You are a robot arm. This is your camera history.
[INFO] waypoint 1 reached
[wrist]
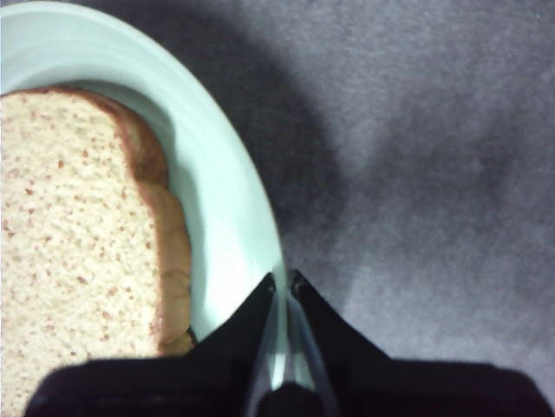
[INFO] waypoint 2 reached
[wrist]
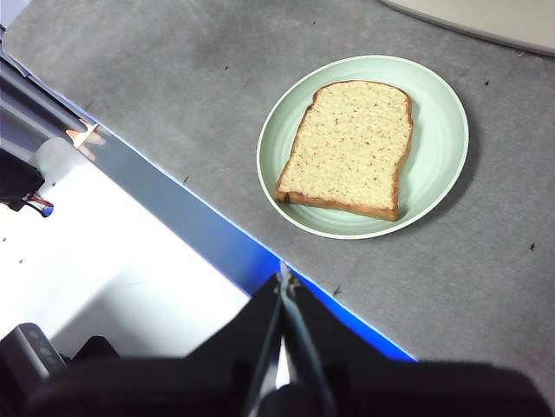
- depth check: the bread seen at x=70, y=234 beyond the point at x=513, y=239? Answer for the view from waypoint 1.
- yes
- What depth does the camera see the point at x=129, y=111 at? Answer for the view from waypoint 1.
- About 5.8 inches.
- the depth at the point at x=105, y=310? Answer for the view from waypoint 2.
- 16.2 inches, roughly.
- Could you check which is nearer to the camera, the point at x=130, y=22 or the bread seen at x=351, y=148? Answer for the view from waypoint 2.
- I'd say the bread seen at x=351, y=148.
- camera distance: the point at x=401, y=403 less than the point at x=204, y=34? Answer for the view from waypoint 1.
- yes
